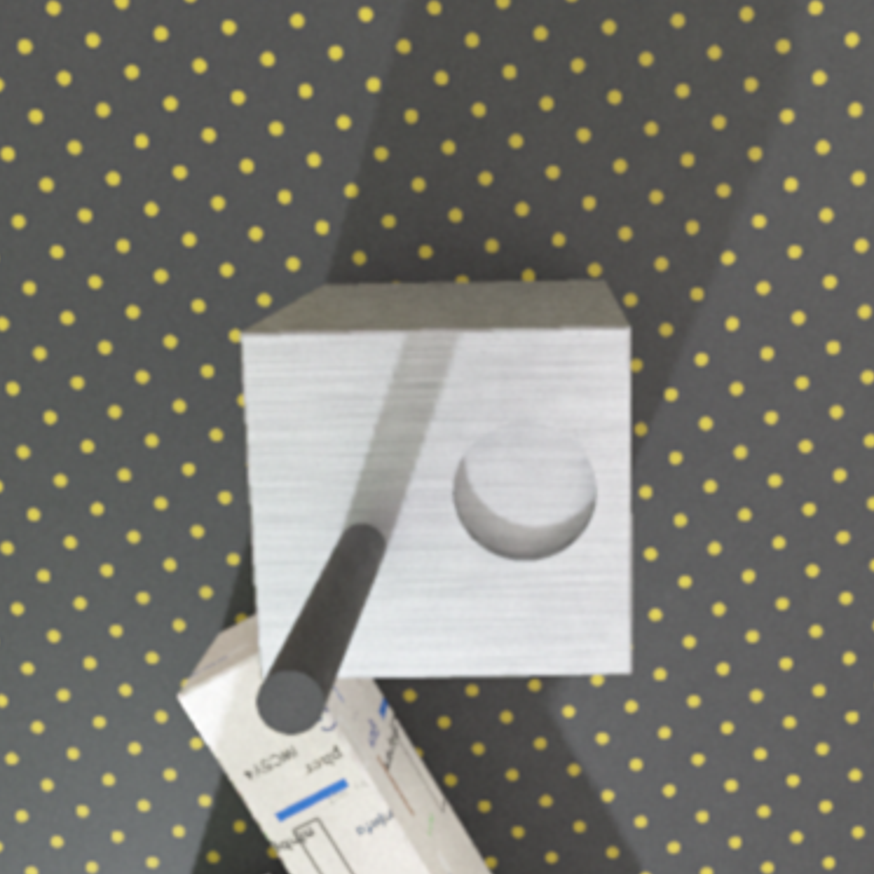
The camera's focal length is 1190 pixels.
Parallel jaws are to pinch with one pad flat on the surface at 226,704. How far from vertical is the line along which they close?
0°.
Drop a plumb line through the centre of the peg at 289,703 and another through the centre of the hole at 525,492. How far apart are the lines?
28 millimeters.
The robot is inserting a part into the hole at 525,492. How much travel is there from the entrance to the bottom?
4 millimeters.
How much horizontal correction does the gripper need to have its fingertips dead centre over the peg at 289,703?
25 millimeters.
